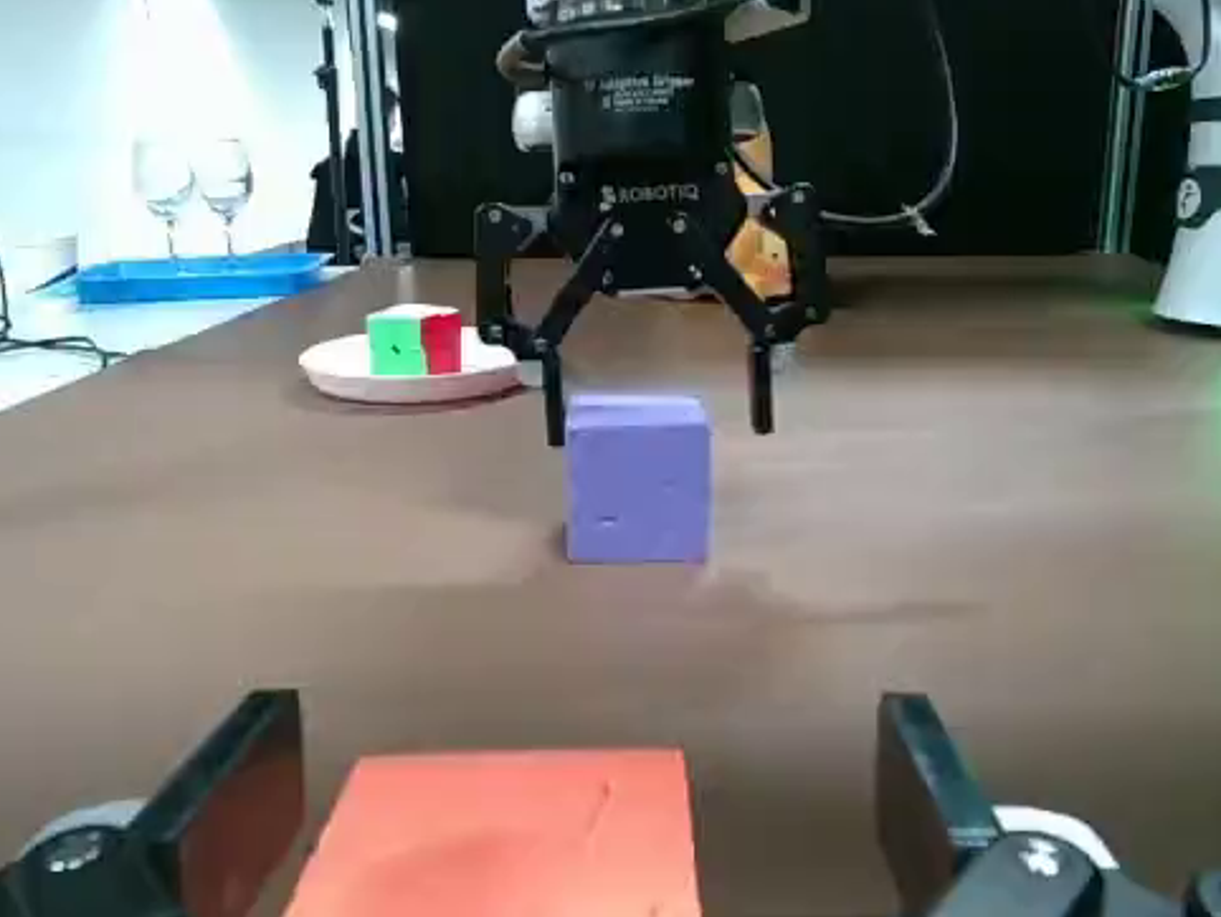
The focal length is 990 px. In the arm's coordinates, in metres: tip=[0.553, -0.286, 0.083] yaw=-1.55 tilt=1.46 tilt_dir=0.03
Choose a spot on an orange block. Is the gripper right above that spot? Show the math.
Orange block: pixel (495, 860)
Going straight down, the gripper lands at: (602, 838)
Gap right in the picture: about -0.017 m
Gap up in the picture: about -0.005 m
Picture right, in the arm's axes = (cos(yaw), sin(yaw)) = (cos(-1.55), sin(-1.55)) = (0.021, -1.000)
Picture up, in the arm's axes = (-sin(yaw), cos(yaw)) = (1.000, 0.021)
Move = gap right * picture right + gap up * picture up = -0.017 * (0.021, -1.000) + (-0.005) * (1.000, 0.021) = (-0.005, 0.017) m
New position = tip + move = (0.553, -0.286) + (-0.005, 0.017) = (0.548, -0.269) m
Length of the move = sqrt((-0.005)^2 + 0.017^2) = 0.018 m
Lined up (within 0.02 m)? 0.018 < 0.02, so yes
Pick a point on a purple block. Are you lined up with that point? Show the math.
Purple block: pixel (639, 482)
Going straight down, the gripper lands at: (602, 838)
Gap right in the picture: about -0.002 m
Gap up in the picture: about 0.249 m
Picture right, in the arm's axes = (cos(yaw), sin(yaw)) = (cos(-1.55), sin(-1.55)) = (0.021, -1.000)
Picture up, in the arm's axes = (-sin(yaw), cos(yaw)) = (1.000, 0.021)
Move = gap right * picture right + gap up * picture up = -0.002 * (0.021, -1.000) + 0.249 * (1.000, 0.021) = (0.249, 0.007) m
New position = tip + move = (0.553, -0.286) + (0.249, 0.007) = (0.802, -0.279) m
Length of the move = sqrt(0.249^2 + 0.007^2) = 0.249 m
Lined up (within 0.02 m)? 0.249 >= 0.02, so no
